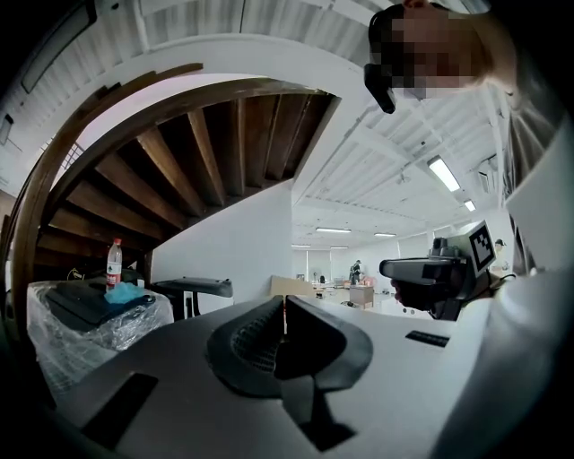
Can you tell how far the point at (243, 249) is from the camera?

~152.1 centimetres

Which is at a greater distance from the camera, the point at (333, 206) or the point at (165, 164)?

the point at (333, 206)

camera distance: the point at (201, 272) less than the point at (229, 121)? Reply YES or NO.

NO

